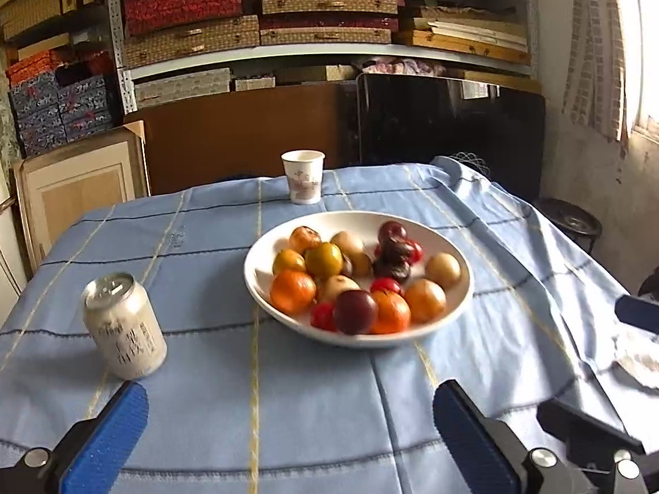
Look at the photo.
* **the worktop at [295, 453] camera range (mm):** 242
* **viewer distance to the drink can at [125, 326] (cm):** 27.2
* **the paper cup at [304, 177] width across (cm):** 6.1
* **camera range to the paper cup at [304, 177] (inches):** 22.5
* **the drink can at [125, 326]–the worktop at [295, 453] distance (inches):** 6.8
